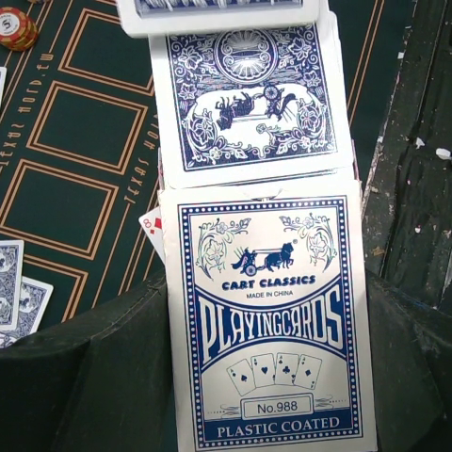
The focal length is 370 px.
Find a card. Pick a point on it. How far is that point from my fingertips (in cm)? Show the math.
Where the fingertips would meet: at (270, 274), depth ≈ 14.9 cm
Card: at (1, 256), depth ≈ 36.4 cm
Ahead = object depth − fingertip depth = 36.4 − 14.9 = 21.5 cm
Right of the fingertips ≈ -27.2 cm
Down from the fingertips ≈ 0.9 cm
Total distance = √(ahead² + right² + down²) = √(21.5² + (-27.2)² + 0.9²) = 34.7 cm
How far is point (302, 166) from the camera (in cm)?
12.2
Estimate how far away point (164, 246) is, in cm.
11.6
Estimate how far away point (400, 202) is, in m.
0.398
